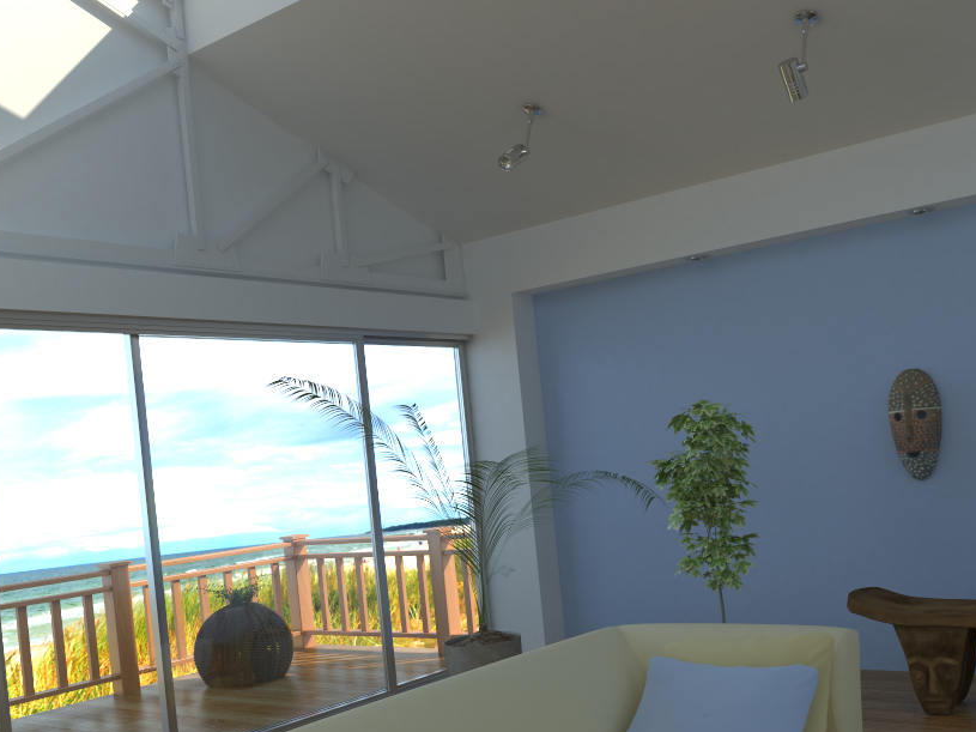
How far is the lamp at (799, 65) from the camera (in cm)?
422.8
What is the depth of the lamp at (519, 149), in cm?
500.7
